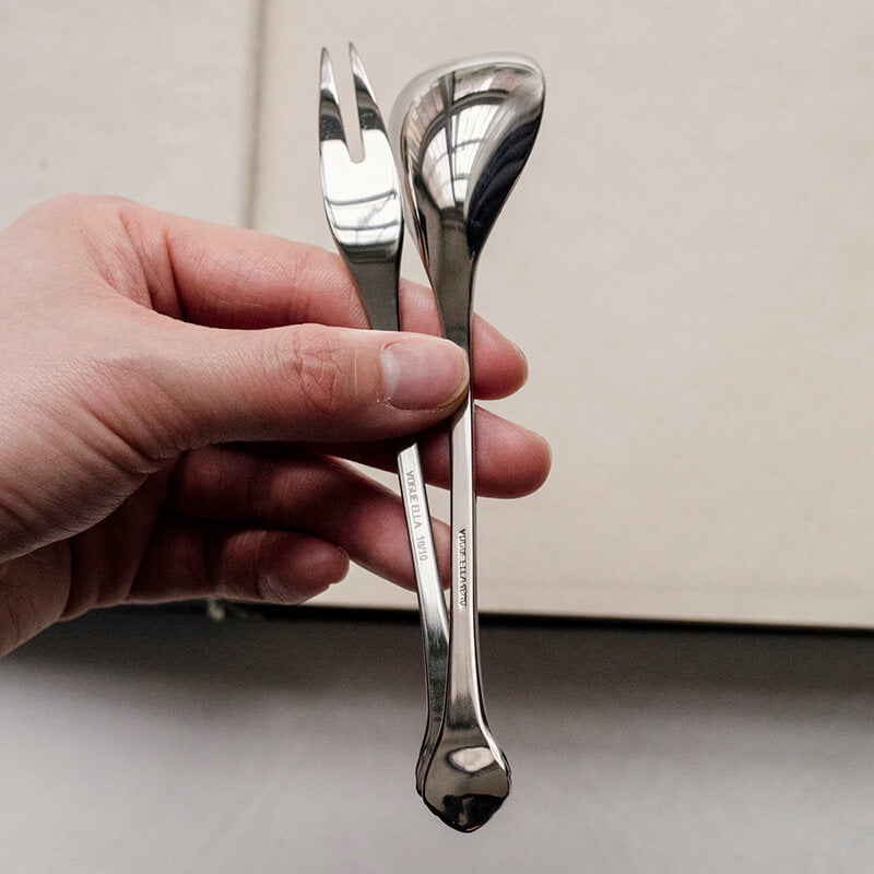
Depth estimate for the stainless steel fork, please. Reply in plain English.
The stainless steel fork sits about 22.4 centimetres away.

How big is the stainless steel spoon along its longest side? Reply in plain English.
Somewhere around 13.6 centimetres.

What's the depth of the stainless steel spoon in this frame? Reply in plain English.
Its depth is about 22.0 centimetres.

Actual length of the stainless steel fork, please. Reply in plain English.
13.4 centimetres, roughly.

